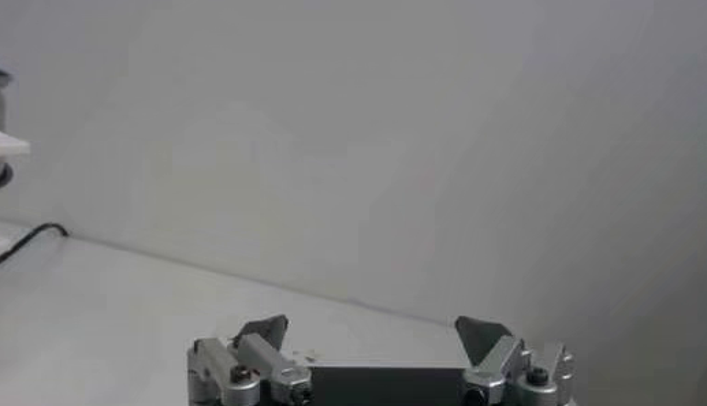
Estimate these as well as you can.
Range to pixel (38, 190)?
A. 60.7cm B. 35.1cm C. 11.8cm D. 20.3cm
A
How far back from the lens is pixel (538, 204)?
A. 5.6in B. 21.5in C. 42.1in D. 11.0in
B
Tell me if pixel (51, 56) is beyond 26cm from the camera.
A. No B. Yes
B
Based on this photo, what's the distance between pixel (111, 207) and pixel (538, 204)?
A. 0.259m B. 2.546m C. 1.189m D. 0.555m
D
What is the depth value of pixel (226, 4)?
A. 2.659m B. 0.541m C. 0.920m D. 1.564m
B
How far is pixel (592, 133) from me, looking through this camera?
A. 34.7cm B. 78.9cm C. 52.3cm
C
